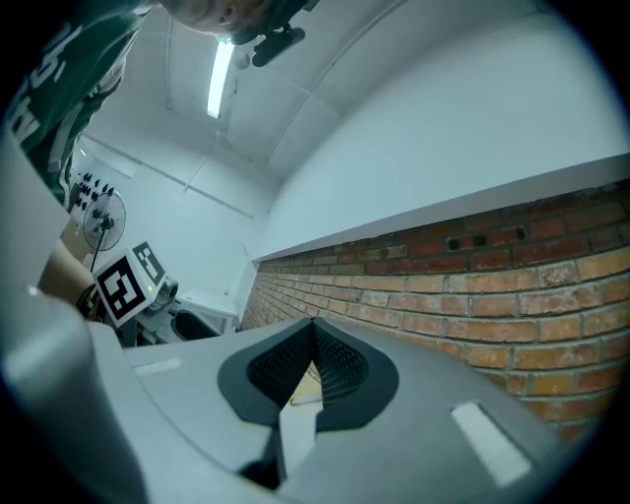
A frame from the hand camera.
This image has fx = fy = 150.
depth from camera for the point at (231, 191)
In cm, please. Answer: Maybe 225.3 cm.
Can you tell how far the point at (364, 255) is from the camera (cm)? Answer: The camera is 62.0 cm from the point at (364, 255).
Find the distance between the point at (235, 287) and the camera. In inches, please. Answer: Estimated at 82.1 in.
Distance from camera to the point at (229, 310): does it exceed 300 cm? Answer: No.
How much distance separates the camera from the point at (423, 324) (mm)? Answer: Estimated at 331 mm.
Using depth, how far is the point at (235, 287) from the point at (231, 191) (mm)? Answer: 1598 mm
